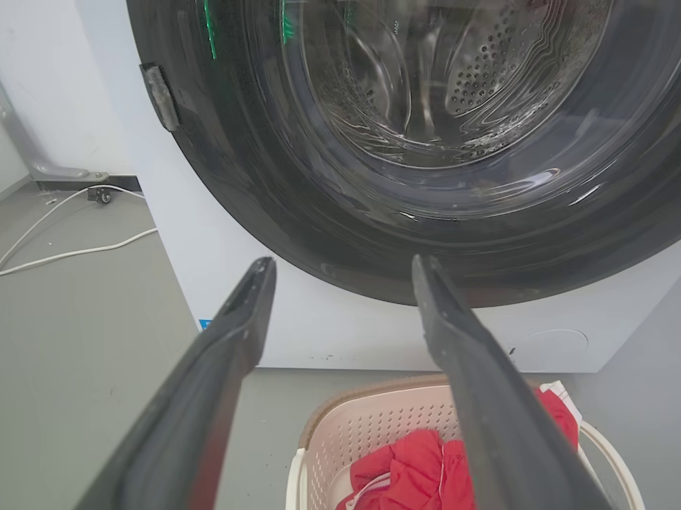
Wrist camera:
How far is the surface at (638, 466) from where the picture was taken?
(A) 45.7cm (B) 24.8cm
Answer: A
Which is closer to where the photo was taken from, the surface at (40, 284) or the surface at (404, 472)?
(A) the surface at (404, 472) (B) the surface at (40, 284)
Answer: A
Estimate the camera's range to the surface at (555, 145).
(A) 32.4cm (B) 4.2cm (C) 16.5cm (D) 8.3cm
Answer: A
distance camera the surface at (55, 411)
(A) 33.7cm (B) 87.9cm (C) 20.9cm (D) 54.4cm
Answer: D
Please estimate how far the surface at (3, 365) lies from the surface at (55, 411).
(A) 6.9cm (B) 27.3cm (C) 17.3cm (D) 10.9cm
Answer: C
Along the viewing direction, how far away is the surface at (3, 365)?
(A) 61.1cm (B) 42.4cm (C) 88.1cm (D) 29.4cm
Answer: A
